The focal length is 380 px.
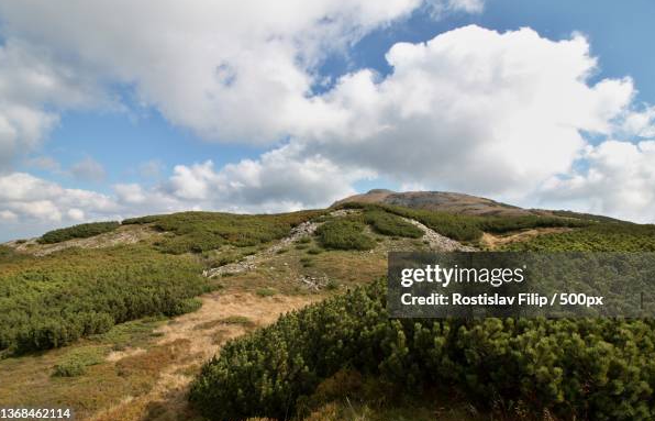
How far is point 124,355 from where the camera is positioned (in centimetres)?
1273

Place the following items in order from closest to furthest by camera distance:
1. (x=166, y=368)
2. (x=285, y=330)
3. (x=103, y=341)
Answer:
(x=285, y=330), (x=166, y=368), (x=103, y=341)

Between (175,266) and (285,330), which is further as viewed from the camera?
(175,266)

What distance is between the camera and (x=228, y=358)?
907 cm

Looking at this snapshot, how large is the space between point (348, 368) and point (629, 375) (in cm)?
439

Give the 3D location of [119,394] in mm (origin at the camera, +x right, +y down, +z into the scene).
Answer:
(-5528, 4880, 10029)

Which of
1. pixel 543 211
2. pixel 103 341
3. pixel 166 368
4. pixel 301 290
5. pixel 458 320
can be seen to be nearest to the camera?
pixel 458 320

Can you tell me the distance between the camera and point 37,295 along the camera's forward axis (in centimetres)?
1848

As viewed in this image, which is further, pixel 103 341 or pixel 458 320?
pixel 103 341

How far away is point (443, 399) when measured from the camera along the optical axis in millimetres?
6273

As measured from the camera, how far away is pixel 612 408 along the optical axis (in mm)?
4909

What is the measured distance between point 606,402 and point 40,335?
16172mm

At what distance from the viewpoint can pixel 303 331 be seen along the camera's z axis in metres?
8.95

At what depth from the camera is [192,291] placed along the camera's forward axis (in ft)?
61.4

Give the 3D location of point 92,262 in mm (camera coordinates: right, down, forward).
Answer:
(-16094, 3565, 25965)

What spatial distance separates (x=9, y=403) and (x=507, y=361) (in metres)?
11.6

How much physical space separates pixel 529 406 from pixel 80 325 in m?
14.9

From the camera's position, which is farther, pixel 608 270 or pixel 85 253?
pixel 85 253

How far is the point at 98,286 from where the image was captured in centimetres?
1825

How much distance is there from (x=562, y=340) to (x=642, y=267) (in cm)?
365

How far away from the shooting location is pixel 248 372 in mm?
7741

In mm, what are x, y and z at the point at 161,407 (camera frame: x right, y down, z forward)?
(-4086, 4835, 9272)

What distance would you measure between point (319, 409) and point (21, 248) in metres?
38.6
